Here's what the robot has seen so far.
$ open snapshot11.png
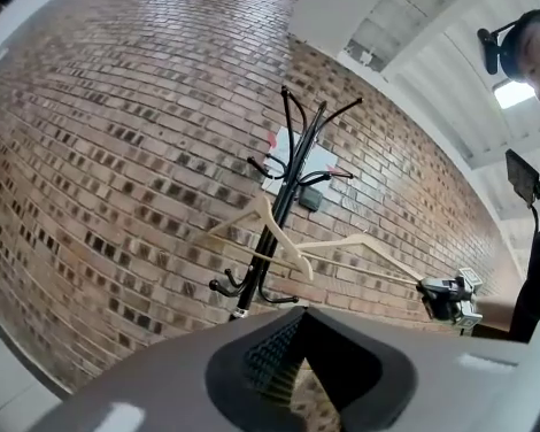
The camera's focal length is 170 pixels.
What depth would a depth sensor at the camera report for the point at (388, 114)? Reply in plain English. From where the picture was taken, the point at (388, 114) is about 92.5 centimeters away.
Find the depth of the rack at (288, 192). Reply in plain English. Along the camera's viewing axis, the rack at (288, 192) is 48.9 centimeters out.
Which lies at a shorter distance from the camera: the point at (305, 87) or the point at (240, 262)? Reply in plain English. Between the point at (305, 87) and the point at (240, 262), the one that comes first in depth is the point at (240, 262).
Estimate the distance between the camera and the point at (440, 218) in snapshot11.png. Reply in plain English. Looking through the camera, the point at (440, 218) in snapshot11.png is about 86.4 centimeters away.
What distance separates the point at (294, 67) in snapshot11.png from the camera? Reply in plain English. The camera is separated from the point at (294, 67) in snapshot11.png by 83.3 centimeters.
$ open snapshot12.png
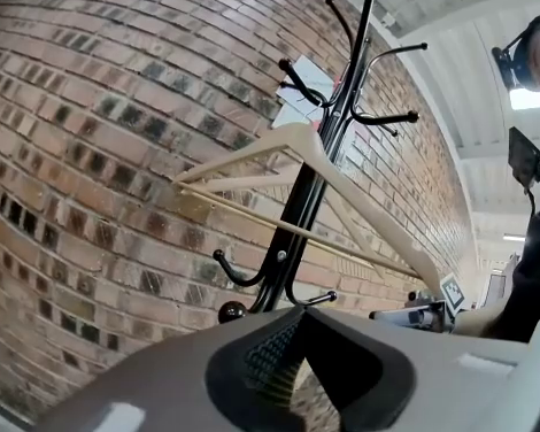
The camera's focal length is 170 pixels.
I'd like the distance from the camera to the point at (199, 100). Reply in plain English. The z-distance from the camera to the point at (199, 100) is 36.2 centimeters.
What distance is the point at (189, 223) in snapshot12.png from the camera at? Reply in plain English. The depth of the point at (189, 223) in snapshot12.png is 36.8 centimeters.
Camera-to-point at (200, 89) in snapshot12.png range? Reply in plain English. The point at (200, 89) in snapshot12.png lies at roughly 36.0 centimeters from the camera.
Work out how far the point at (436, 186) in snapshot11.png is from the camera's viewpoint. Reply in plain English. Along the camera's viewing axis, the point at (436, 186) in snapshot11.png is 90.8 centimeters out.
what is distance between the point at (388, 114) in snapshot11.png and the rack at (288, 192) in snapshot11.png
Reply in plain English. The point at (388, 114) in snapshot11.png and the rack at (288, 192) in snapshot11.png are 108.2 centimeters apart.
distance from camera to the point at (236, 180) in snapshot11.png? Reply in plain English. The point at (236, 180) in snapshot11.png lies at roughly 66.9 centimeters from the camera.
